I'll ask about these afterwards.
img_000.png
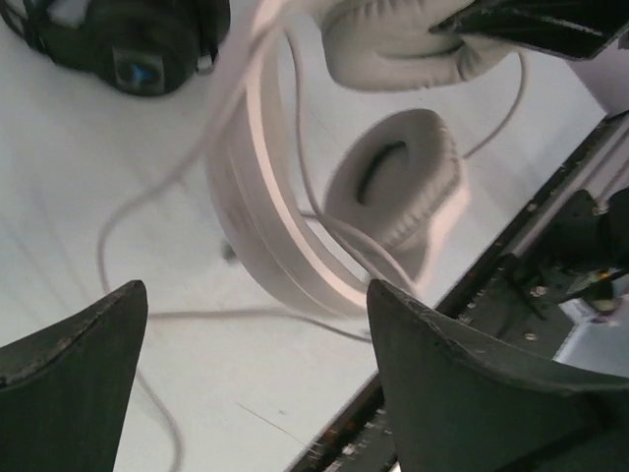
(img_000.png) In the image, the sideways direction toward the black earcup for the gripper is left.
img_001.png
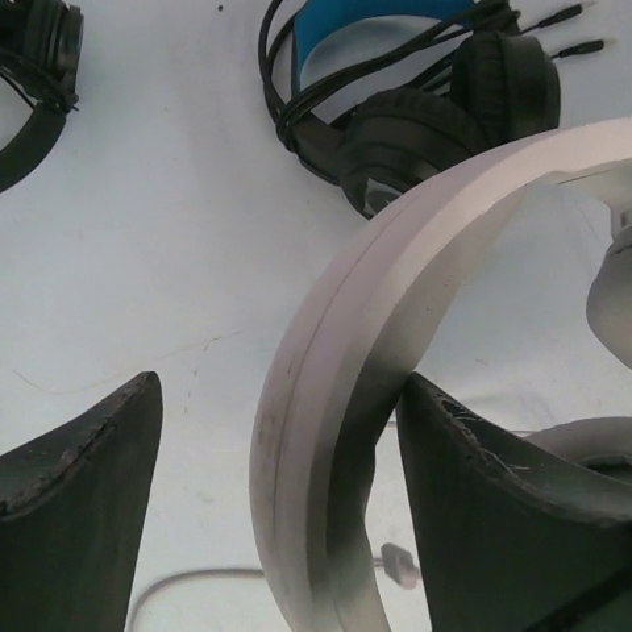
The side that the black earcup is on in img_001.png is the right.
